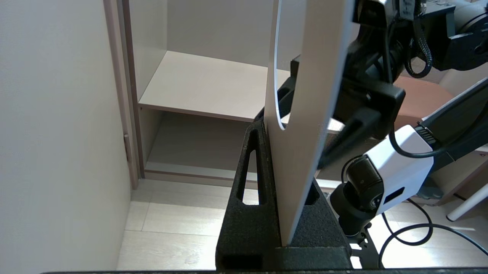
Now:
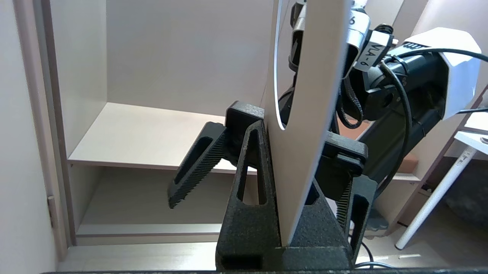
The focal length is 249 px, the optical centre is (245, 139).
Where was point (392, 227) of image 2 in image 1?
[447, 198]
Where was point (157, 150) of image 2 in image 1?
[214, 100]
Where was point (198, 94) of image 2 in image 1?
[253, 45]
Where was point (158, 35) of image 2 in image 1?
out of view
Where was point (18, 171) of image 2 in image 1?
[105, 110]
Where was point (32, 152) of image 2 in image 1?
[113, 95]
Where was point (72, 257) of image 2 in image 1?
[142, 187]
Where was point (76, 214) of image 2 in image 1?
[144, 152]
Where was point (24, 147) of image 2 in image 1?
[108, 90]
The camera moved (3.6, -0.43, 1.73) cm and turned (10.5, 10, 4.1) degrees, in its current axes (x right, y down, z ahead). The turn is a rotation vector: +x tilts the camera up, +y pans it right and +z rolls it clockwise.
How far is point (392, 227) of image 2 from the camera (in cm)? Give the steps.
Match in image 1: (447, 198)
Lens distortion: small
Corrected for the turn = (447, 198) rotated by (-10.5, -10, -4.1) degrees = (396, 226)
Disparity in x = 396 - 392 = 4 px, too small to triangulate
Estimated depth: about 145.4 cm
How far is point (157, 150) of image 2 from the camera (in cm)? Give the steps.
Match in image 1: (214, 100)
Lens distortion: small
Corrected for the turn = (214, 100) rotated by (-10.5, -10, -4.1) degrees = (168, 149)
Disparity in x = 168 - 157 = 11 px
Pixels from centre = 168 - 245 = -77 px
Depth = (focal length * move right - pixels from centre * move ahead) / disparity = (249 * 3.6 - (-77) * 1.73) / 11 = (896.4 - (-133.21)) / 11 = 1029.61 / 11 = 93.6 cm
